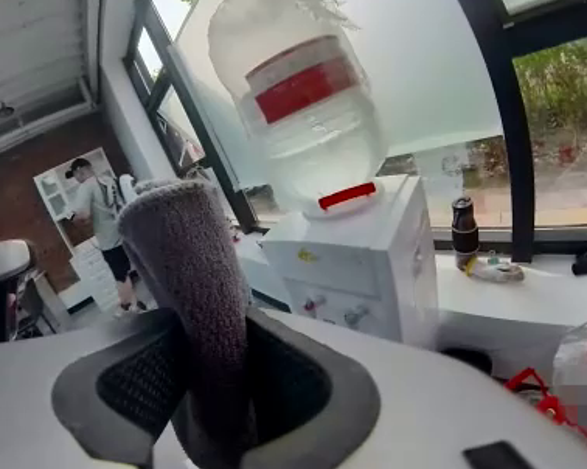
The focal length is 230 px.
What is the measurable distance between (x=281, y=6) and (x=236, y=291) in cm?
43.5

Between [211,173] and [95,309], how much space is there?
2494mm

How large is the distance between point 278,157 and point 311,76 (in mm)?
163

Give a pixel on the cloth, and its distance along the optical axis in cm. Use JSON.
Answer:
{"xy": [188, 270], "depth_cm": 8.3}

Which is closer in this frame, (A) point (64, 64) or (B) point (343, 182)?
(B) point (343, 182)

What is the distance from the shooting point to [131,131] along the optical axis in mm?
1947

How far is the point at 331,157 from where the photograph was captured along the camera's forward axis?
0.41 metres

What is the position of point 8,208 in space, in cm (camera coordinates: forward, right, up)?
(156.5, -352.4, 17.3)

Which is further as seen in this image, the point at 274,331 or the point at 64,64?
the point at 64,64

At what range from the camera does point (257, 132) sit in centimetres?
44.0

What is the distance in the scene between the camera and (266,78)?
1.146ft

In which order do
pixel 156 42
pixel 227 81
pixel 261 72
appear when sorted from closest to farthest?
pixel 261 72
pixel 227 81
pixel 156 42

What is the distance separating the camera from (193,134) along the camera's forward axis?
6.023ft

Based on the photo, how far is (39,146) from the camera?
172.6 centimetres

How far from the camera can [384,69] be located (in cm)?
74.8

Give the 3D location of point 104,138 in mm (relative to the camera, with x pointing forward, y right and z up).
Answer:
(2338, -2525, 1285)

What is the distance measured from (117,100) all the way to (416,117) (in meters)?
2.70

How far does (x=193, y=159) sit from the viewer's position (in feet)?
6.64
